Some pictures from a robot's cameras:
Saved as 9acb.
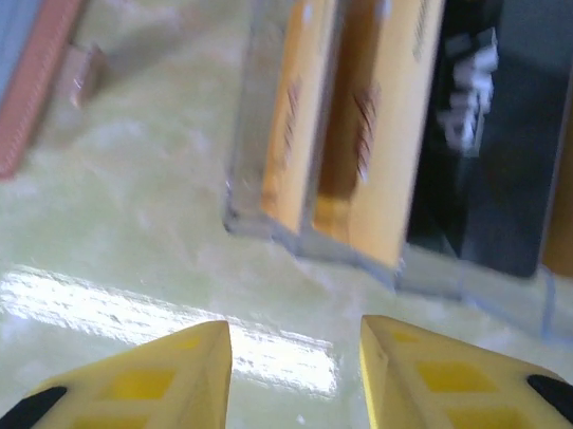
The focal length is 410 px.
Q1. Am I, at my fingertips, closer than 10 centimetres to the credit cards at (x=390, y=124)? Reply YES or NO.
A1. YES

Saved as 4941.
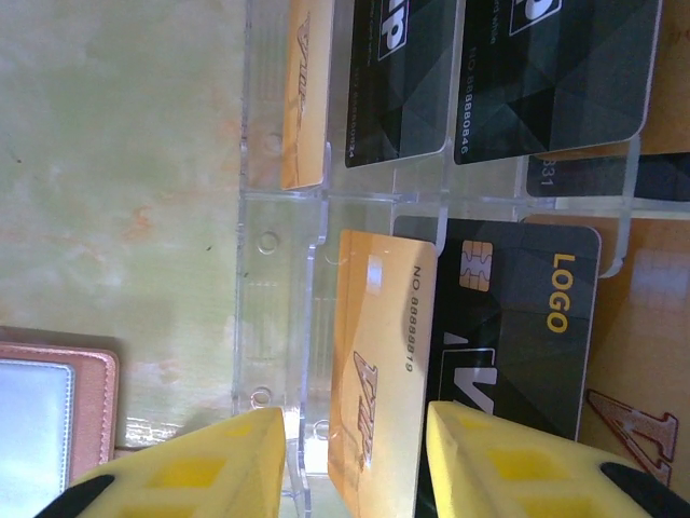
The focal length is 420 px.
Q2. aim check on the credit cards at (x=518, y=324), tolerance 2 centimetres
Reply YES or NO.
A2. NO

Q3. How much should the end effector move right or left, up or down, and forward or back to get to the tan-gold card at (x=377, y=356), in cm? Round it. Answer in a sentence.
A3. The end effector reaches the tan-gold card at (x=377, y=356) with its fingertips after moving 1 centimetre to the right, 0 centimetres up and 2 centimetres forward.

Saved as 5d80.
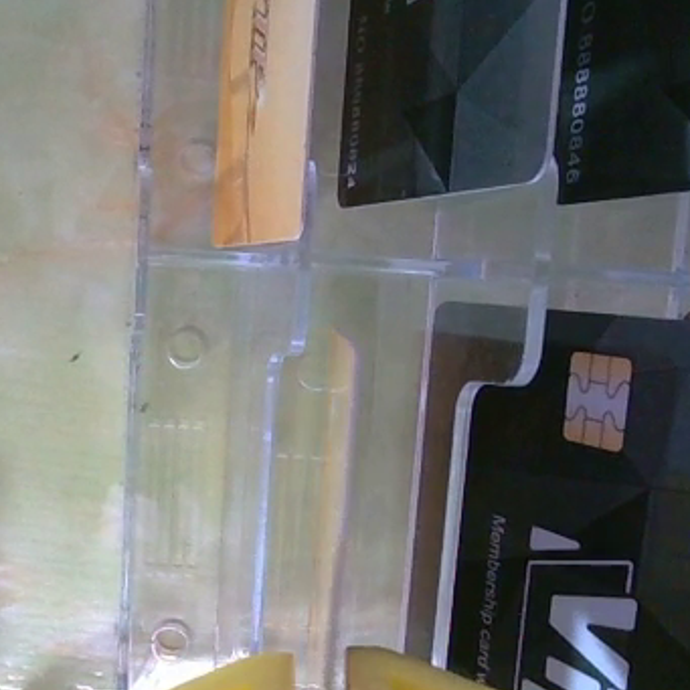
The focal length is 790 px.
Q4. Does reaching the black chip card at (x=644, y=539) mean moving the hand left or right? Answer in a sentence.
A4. From the hand's current position, the black chip card at (x=644, y=539) is to the right.

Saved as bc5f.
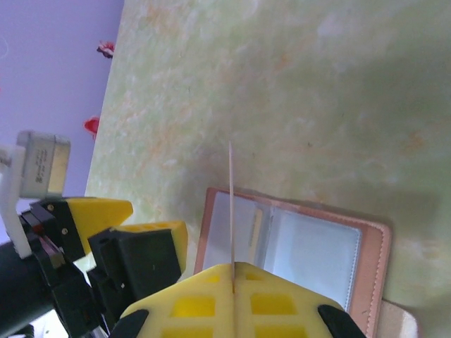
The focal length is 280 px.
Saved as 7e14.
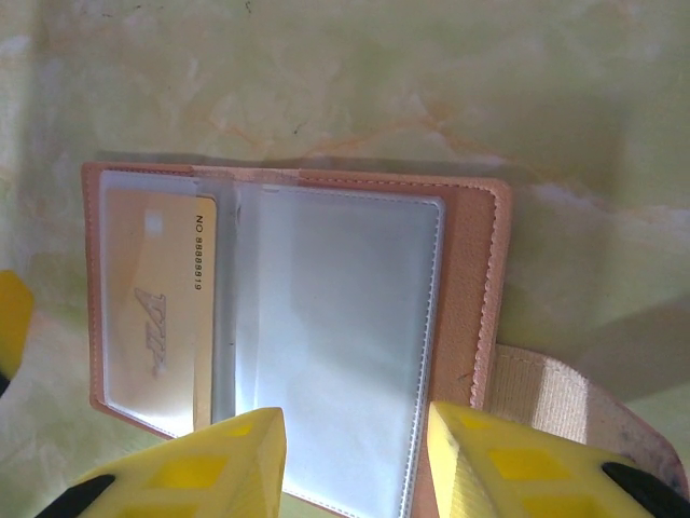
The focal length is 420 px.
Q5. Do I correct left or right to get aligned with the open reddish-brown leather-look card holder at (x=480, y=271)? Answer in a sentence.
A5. Relative to my fingers, the open reddish-brown leather-look card holder at (x=480, y=271) is on my right.

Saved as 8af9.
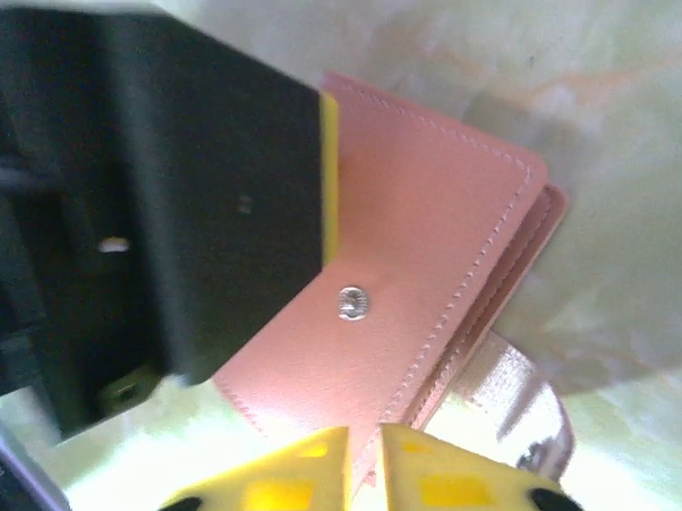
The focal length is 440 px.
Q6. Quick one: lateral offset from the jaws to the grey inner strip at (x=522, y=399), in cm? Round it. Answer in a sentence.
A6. With respect to the gripper tips, the lateral displacement of the grey inner strip at (x=522, y=399) is 4 centimetres to the right.

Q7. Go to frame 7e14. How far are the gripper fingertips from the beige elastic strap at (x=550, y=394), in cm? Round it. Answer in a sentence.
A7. The beige elastic strap at (x=550, y=394) sits 5 centimetres from the gripper's fingertips.

